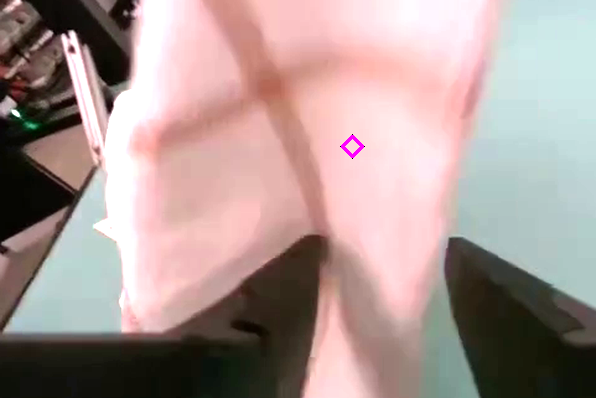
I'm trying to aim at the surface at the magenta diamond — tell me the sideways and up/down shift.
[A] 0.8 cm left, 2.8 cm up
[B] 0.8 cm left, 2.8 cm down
A
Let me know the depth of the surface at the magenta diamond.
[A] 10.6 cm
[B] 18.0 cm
A
